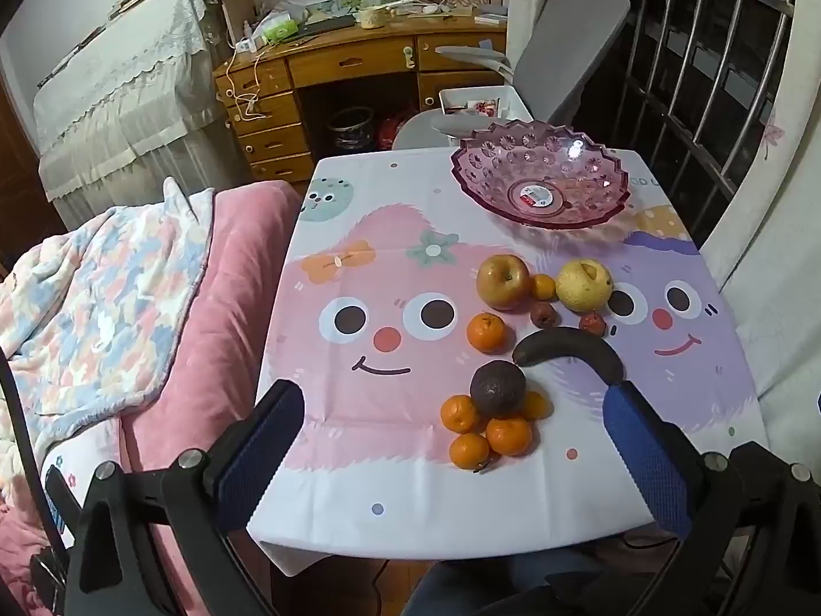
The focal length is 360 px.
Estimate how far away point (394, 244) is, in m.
0.509
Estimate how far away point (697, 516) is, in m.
0.050
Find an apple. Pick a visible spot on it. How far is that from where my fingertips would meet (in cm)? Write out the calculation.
Where the fingertips would meet: at (448, 376), depth ≈ 13.1 cm
Apple: at (504, 280), depth ≈ 40.7 cm
Ahead = object depth − fingertip depth = 40.7 − 13.1 = 27.6 cm
Right of the fingertips ≈ 6.3 cm
Down from the fingertips ≈ -3.7 cm
Total distance = √(ahead² + right² + down²) = √(27.6² + 6.3² + (-3.7)²) = 28.6 cm
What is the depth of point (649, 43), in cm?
64.8
